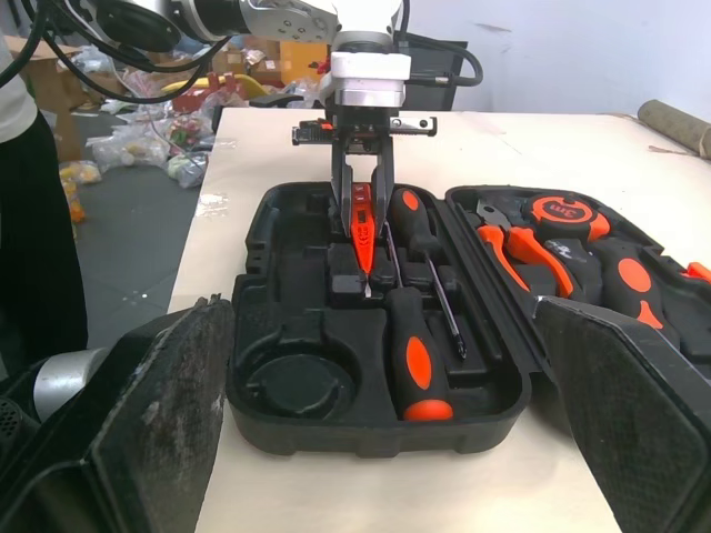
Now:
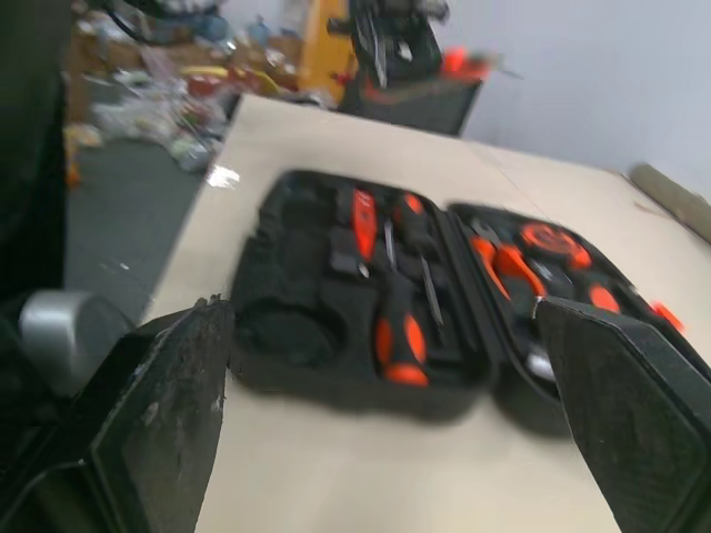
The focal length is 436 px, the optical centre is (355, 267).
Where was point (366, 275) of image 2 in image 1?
[369, 296]
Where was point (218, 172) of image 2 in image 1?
[206, 201]
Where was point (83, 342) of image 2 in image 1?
hidden
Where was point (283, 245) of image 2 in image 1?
[279, 276]
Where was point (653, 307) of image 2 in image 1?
[688, 268]
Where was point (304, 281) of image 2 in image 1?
[306, 313]
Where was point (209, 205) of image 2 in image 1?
[198, 241]
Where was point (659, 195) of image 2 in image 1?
[673, 132]
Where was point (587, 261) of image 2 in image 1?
[606, 227]
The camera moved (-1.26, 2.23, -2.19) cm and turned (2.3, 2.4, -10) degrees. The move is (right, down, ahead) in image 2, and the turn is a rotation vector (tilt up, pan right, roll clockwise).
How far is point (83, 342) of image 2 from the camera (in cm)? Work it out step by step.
Same point in image 1: hidden, so can't triangulate
Depth by eye: about 35.1 cm
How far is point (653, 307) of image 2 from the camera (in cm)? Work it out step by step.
Same point in image 1: (688, 268)
Lens distortion: small
Without the rotation = (688, 268) rotated by (-2.3, -2.4, 10) degrees = (655, 340)
Disparity in y = 340 - 307 = 33 px
Pixels from centre = 340 - 267 = 73 px
Depth = (focal length * move down - pixels from centre * move ahead) / disparity = (436 * 2.23 - 73 * (-2.19)) / 33 = (972.28 - (-159.87)) / 33 = 1132.15 / 33 = 34.3 cm
